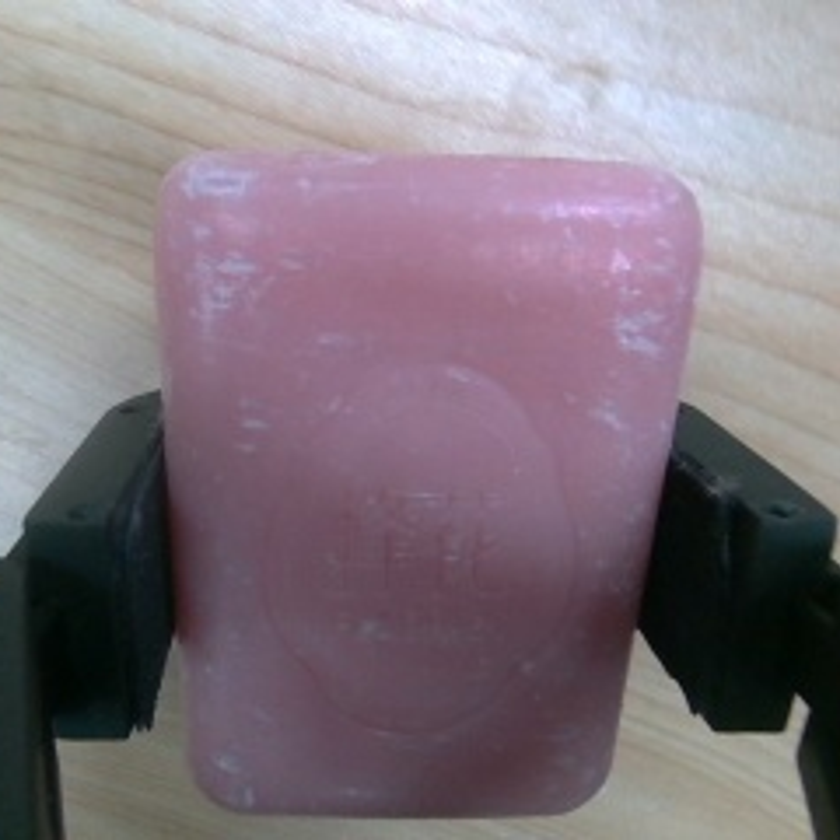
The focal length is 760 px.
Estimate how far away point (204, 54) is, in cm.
9.3
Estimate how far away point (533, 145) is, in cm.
9.8
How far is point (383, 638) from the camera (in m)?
0.073
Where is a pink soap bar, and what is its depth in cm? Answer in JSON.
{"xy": [428, 306], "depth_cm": 6.0}
